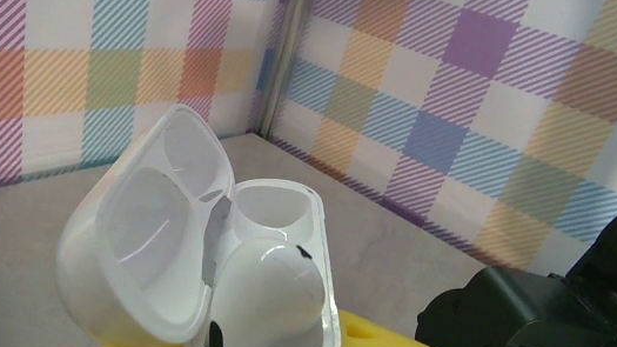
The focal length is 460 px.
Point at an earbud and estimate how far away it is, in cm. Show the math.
Pixel: (268, 294)
Edges: (213, 294), (316, 319)
Span in the image = √((316 - 213)² + (319 - 294)²) = 106 px
Physical span ≈ 1.4 cm
Depth = focal length · physical span / span in the image = 460 · 1.4 / 106 = 6.1 cm
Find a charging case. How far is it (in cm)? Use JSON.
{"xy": [151, 235], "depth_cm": 6.4}
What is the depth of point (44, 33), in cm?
55.4
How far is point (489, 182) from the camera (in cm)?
75.9
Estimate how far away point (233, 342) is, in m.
0.061
